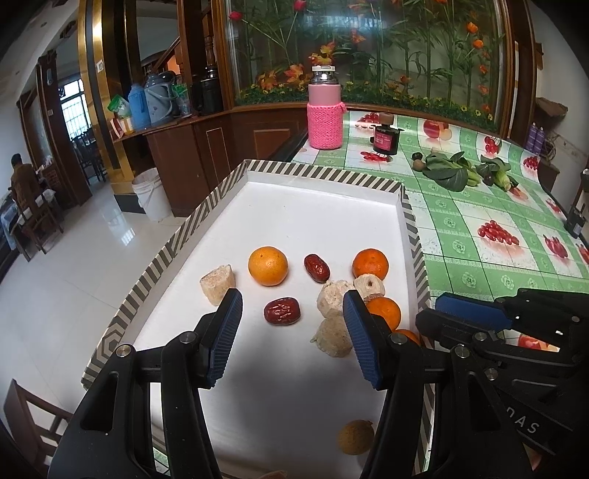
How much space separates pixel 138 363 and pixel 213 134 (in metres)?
1.422

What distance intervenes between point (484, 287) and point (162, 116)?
5.260 feet

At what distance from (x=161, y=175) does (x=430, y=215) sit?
5.371 feet

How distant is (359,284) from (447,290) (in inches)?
4.07

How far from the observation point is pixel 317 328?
165 millimetres

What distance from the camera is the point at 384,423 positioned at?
0.041 metres

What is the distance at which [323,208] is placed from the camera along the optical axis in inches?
10.97

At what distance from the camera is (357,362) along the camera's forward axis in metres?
0.143

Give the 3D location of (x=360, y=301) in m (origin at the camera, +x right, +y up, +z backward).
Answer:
(0.033, -0.029, -0.104)

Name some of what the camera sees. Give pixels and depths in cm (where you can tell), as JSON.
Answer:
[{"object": "small brown round fruit", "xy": [355, 437]}, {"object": "pink-sleeved flask", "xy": [325, 110], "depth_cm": 39.8}, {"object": "white tray", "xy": [313, 206], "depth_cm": 28.1}, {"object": "dark jar", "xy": [385, 136], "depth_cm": 41.3}]

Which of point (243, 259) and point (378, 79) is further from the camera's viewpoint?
point (378, 79)

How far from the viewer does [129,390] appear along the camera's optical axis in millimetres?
45

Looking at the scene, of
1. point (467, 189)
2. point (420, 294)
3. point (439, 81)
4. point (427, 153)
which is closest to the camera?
point (420, 294)

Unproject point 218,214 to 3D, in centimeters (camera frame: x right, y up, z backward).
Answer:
(-8.8, 3.2, -26.1)

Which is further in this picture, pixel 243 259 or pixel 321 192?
pixel 321 192

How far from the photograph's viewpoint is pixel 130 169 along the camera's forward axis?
148.6 centimetres

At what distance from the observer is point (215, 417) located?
4.40 inches

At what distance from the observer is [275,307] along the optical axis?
0.166 metres
